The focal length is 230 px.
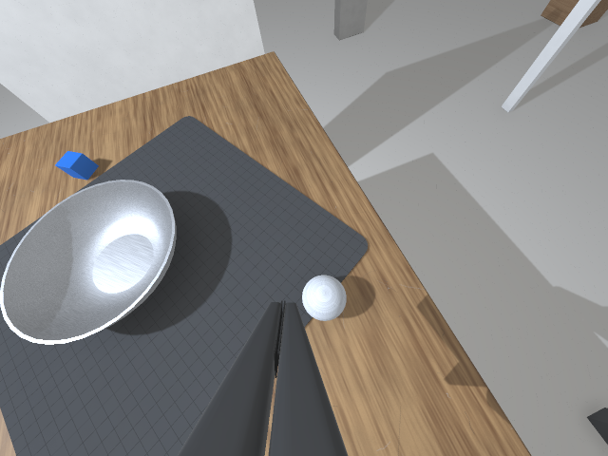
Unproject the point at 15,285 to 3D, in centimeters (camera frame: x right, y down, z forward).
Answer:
(-29.8, 5.9, 24.2)

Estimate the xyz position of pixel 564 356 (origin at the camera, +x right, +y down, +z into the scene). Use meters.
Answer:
(0.965, 0.477, 0.870)

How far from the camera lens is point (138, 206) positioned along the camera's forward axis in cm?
30.0

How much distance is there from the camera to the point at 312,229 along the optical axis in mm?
286

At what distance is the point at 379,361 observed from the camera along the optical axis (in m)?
0.222

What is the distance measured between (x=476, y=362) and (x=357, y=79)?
1.782 metres

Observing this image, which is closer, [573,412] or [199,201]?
[199,201]

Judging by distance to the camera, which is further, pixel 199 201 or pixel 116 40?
pixel 116 40

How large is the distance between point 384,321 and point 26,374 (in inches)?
14.63

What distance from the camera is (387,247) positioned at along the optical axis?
0.271 m

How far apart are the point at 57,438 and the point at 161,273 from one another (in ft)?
0.567

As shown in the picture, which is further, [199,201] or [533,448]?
[533,448]

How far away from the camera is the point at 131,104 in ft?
1.428

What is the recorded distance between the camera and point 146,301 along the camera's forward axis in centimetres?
26.5

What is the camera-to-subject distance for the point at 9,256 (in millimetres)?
308

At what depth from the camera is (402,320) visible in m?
0.236

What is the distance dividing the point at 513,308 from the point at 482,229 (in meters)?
0.356
